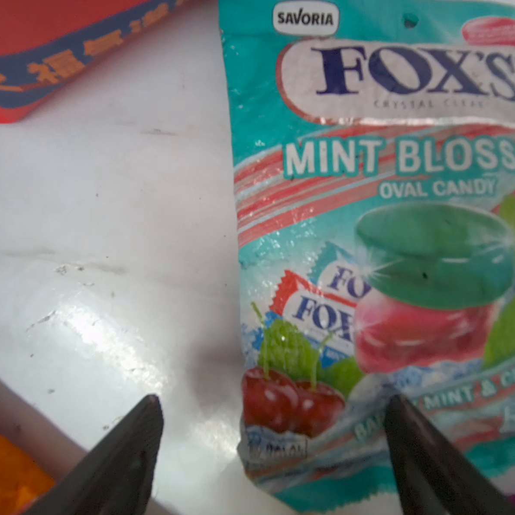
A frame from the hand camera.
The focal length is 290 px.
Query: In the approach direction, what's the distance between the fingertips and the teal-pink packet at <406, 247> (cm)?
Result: 1.8 cm
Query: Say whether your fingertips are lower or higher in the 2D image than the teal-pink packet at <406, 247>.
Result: lower
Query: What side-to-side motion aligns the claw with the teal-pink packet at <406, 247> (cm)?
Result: 4.0 cm to the right
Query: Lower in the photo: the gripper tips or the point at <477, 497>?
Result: the point at <477, 497>
